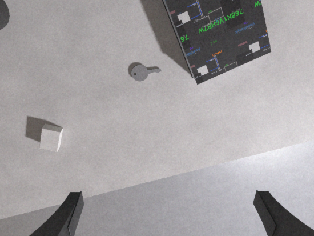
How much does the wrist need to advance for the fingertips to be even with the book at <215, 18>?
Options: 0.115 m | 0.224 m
0.224 m
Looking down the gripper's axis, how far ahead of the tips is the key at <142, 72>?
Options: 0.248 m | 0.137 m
0.248 m
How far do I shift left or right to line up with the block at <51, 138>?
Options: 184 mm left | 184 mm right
184 mm left
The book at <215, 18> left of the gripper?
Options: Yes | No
No
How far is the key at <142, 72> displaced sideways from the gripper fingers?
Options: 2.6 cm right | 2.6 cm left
2.6 cm left
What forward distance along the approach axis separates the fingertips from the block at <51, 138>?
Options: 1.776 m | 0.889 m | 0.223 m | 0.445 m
0.223 m
